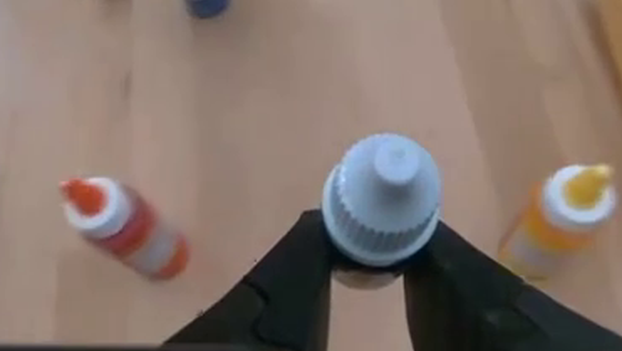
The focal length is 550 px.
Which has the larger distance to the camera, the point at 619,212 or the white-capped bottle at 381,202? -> The more distant is the point at 619,212.
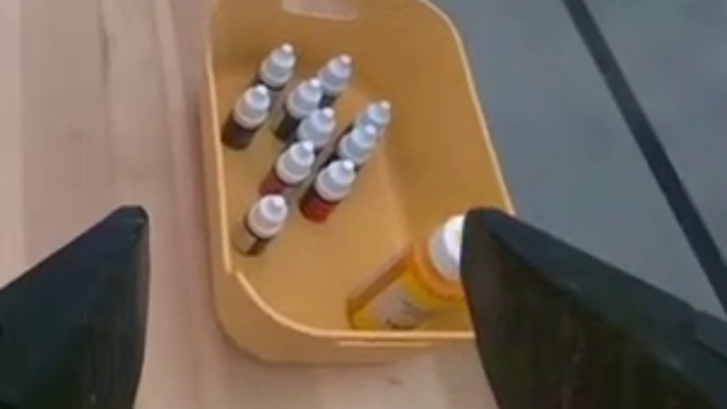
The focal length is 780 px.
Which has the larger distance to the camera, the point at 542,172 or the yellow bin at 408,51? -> The more distant is the point at 542,172.
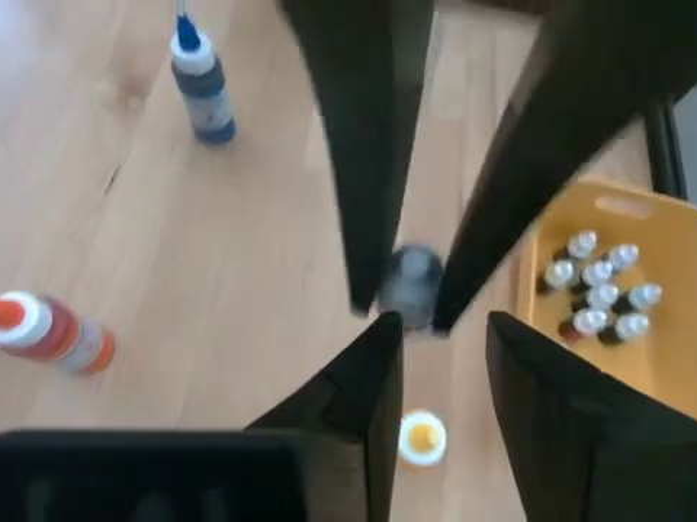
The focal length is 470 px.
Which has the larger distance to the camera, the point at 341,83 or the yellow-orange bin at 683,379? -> The more distant is the yellow-orange bin at 683,379.
